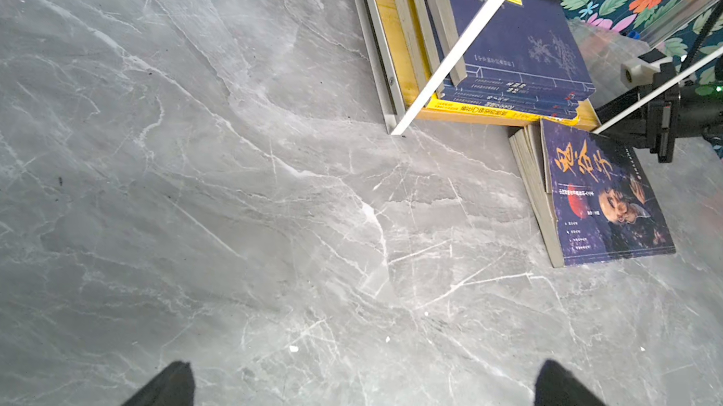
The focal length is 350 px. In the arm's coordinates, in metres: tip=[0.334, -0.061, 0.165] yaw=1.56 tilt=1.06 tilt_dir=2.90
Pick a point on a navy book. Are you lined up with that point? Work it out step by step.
Navy book: pixel (610, 219)
Going straight down, the gripper lands at: (271, 402)
Error right in the picture ~ 0.358 m
Error up in the picture ~ 0.167 m
Picture right, in the arm's axes = (cos(yaw), sin(yaw)) = (cos(1.56), sin(1.56)) = (0.011, 1.000)
Picture up, in the arm's axes = (-sin(yaw), cos(yaw)) = (-1.000, 0.011)
Move = error right * picture right + error up * picture up = 0.358 * (0.011, 1.000) + 0.167 * (-1.000, 0.011) = (-0.163, 0.360) m
Goal = tip + move = (0.334, -0.061) + (-0.163, 0.360) = (0.171, 0.299) m
Length of the move = sqrt((-0.163)**2 + 0.360**2) = 0.395 m
Lined up (within 0.02 m)? 0.395 >= 0.02, so no
